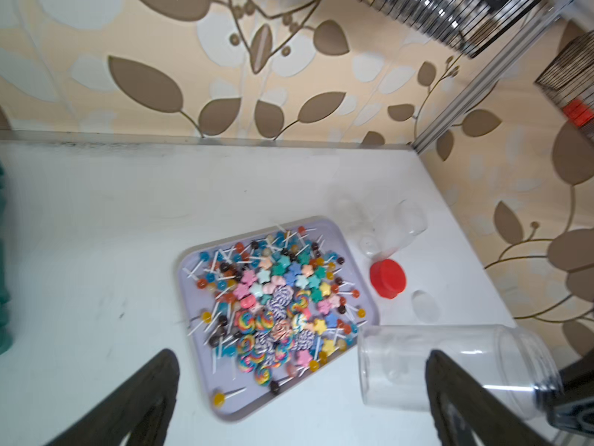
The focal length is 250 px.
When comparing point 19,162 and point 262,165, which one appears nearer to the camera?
point 19,162

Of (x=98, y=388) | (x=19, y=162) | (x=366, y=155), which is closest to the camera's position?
(x=98, y=388)

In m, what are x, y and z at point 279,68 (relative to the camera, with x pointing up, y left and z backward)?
(0.267, 0.031, -0.460)

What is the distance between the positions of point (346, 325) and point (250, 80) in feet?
1.464

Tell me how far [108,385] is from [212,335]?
0.120 metres

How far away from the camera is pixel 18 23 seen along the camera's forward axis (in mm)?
304

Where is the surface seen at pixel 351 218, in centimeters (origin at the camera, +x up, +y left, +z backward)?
(0.9, -12.4, -55.7)

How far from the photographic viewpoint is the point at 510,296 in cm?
66.2

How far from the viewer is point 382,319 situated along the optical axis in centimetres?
46.6

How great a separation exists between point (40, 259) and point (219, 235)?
0.222m

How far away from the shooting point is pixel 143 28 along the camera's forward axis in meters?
0.346

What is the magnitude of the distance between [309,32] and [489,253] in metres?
0.710

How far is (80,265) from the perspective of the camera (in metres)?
0.335

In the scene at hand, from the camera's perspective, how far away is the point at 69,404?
0.902 ft

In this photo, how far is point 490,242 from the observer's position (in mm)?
690

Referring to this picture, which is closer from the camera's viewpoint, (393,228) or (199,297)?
(199,297)

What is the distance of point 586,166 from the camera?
52.0 cm
